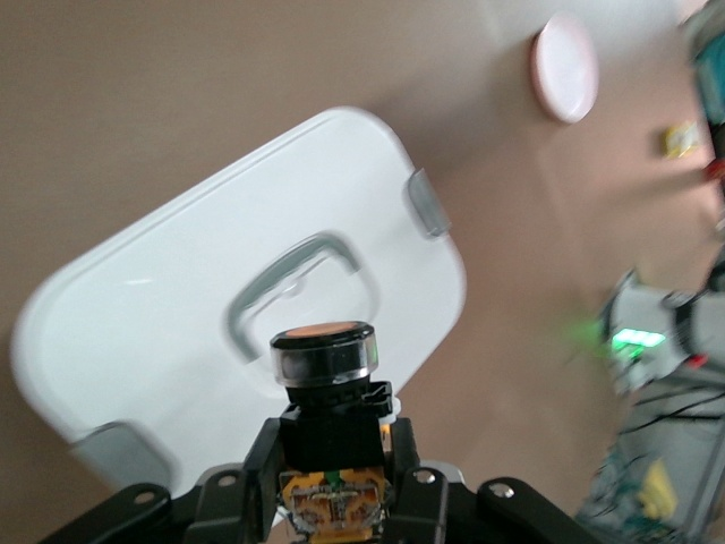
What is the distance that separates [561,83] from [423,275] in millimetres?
637

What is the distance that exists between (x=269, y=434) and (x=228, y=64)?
44.6 centimetres

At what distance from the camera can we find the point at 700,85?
1272 millimetres

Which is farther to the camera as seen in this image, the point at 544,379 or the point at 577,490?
the point at 577,490

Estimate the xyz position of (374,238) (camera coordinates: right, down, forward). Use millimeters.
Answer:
(7, -34, 390)

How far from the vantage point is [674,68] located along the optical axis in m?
1.16

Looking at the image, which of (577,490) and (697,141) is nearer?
(577,490)

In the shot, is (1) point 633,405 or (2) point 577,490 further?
(1) point 633,405

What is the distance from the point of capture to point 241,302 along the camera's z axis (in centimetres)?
32.2

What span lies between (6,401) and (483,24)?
79.4cm

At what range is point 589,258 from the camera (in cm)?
89.7

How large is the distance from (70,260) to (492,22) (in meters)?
0.71

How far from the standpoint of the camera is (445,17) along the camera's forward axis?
0.66 m

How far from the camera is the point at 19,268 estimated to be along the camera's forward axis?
0.37 meters

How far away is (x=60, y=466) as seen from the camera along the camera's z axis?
0.39 metres

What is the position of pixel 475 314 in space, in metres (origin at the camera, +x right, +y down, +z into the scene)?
(0.173, 0.059, 0.695)

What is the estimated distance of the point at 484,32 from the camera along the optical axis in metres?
0.71

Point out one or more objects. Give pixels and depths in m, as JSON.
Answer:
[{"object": "orange cap", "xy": [323, 330], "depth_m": 0.159}]
